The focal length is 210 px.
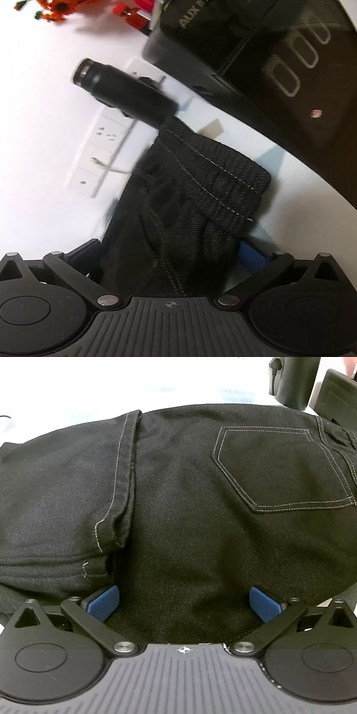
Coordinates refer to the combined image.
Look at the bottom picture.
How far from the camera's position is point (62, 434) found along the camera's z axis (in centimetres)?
24.2

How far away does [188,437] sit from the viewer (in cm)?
22.3

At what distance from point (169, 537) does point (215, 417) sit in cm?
19.2

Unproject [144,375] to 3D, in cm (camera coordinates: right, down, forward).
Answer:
(-8.0, -37.2, 36.7)

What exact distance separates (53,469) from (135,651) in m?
0.23

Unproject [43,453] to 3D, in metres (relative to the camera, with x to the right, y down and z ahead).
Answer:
(-0.192, -0.118, 0.228)

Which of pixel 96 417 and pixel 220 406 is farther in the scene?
pixel 96 417

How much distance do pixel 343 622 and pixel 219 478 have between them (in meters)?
0.16

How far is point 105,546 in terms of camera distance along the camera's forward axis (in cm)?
14.7

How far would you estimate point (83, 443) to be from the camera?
22.7 cm

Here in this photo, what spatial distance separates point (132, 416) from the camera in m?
0.25

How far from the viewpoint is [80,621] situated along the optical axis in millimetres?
74

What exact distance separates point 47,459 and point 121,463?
117 mm

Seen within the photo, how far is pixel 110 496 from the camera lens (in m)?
0.18

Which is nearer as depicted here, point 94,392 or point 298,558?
point 298,558

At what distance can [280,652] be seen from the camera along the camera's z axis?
0.172 ft

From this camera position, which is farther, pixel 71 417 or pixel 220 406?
pixel 71 417
